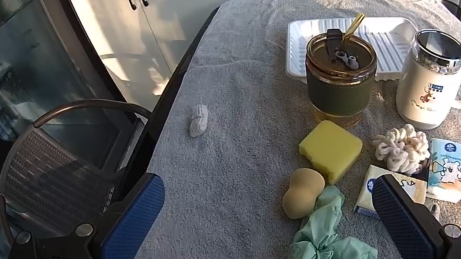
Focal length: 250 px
### the beige puff seen at column 306, row 183 vs the white tray, which is further away
The white tray

### What does the beige puff seen at column 306, row 183 measure lengthwise?
5.8 cm

